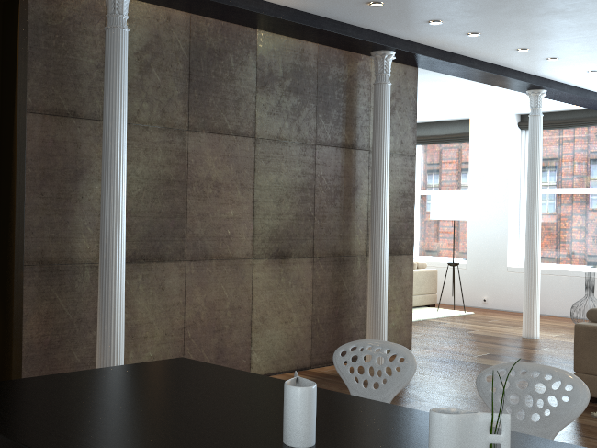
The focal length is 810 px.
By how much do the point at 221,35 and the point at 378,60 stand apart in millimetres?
1746

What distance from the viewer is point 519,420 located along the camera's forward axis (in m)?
3.03

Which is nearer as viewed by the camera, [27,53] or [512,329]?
[27,53]

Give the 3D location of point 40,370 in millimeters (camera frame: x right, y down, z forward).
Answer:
(-1719, 976, 5337)

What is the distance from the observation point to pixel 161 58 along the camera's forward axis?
237 inches

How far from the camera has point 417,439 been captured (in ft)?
7.74

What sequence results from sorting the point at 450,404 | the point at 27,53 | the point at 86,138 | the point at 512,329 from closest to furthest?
1. the point at 27,53
2. the point at 86,138
3. the point at 450,404
4. the point at 512,329

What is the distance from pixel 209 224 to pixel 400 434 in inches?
164

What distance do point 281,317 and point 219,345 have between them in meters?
0.74

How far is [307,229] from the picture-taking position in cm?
724

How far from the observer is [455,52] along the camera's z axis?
8.11 m

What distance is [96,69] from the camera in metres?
5.60

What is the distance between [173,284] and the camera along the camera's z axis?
6147 mm

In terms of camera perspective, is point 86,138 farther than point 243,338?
No

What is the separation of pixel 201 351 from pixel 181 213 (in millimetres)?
1104

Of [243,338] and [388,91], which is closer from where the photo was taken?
[243,338]

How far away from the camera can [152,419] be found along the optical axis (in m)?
2.47

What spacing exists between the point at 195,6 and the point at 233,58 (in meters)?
0.68

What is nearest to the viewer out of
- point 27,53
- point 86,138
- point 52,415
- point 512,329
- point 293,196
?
point 52,415

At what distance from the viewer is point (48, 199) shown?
535cm

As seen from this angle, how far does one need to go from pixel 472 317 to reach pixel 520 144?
2956 mm

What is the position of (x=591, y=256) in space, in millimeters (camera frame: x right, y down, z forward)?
(4209, 462, 12059)

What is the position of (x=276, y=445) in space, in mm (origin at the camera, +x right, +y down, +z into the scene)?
(-60, 606, 2234)
